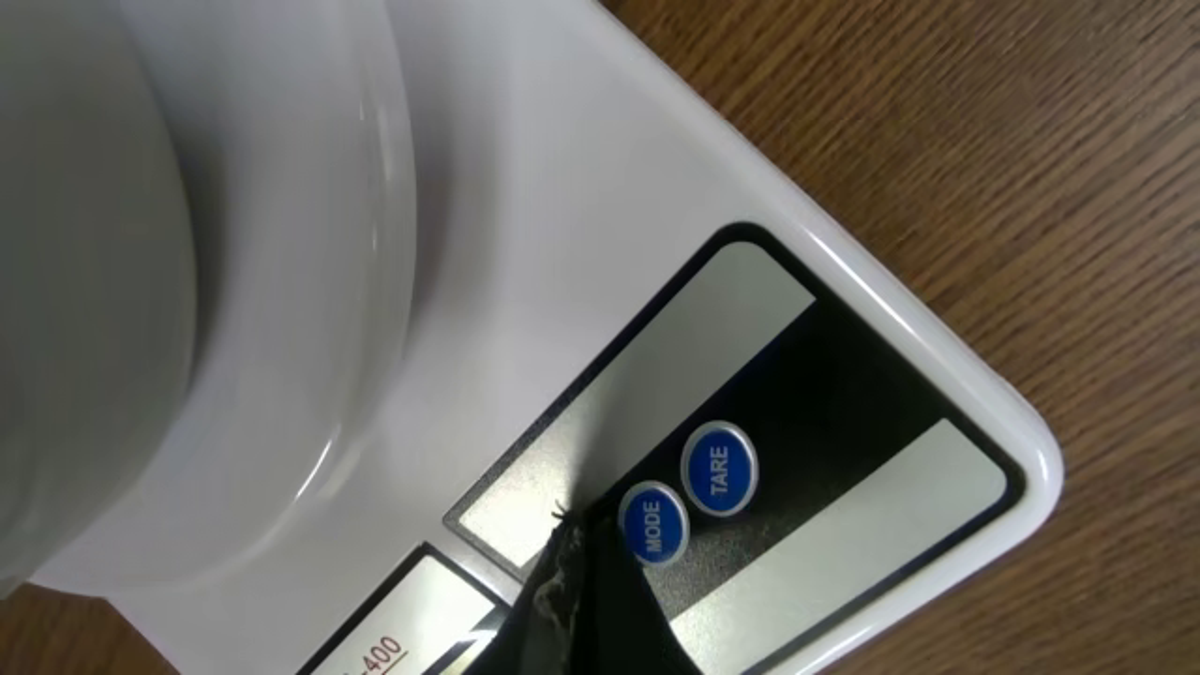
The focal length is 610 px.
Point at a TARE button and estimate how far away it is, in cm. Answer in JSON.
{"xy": [719, 467], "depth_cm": 8.8}
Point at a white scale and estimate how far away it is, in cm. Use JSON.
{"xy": [323, 554], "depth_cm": 10.8}
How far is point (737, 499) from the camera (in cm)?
9.0
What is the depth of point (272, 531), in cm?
9.3
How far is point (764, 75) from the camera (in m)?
0.092
